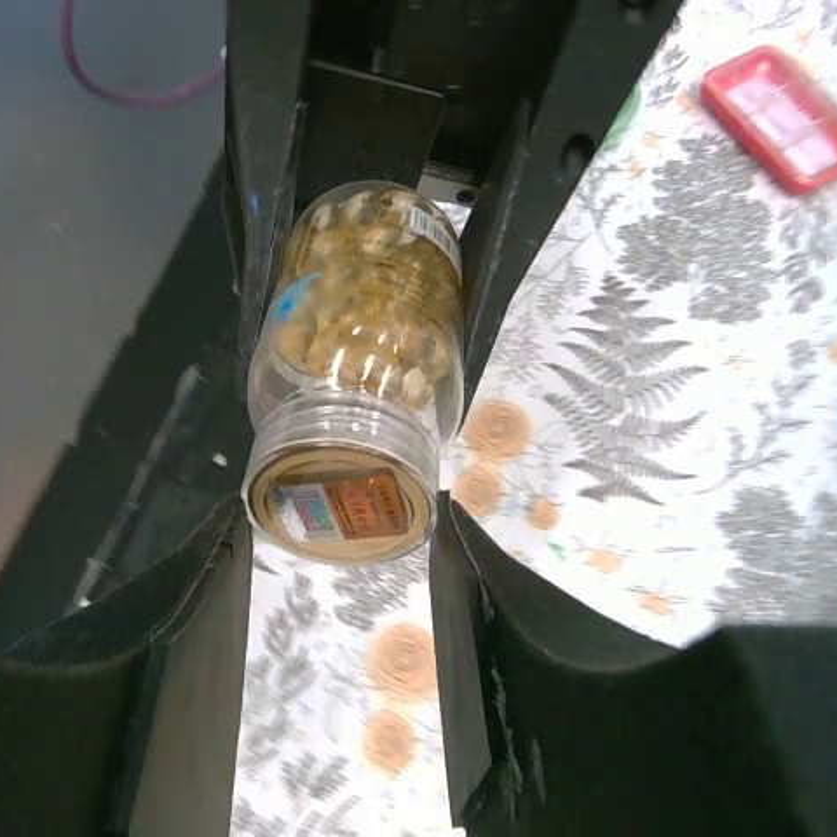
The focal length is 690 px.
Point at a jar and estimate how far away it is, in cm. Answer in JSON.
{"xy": [354, 375], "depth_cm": 13.7}
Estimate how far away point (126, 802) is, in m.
0.062
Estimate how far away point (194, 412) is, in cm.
43.1
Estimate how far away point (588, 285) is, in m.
0.451
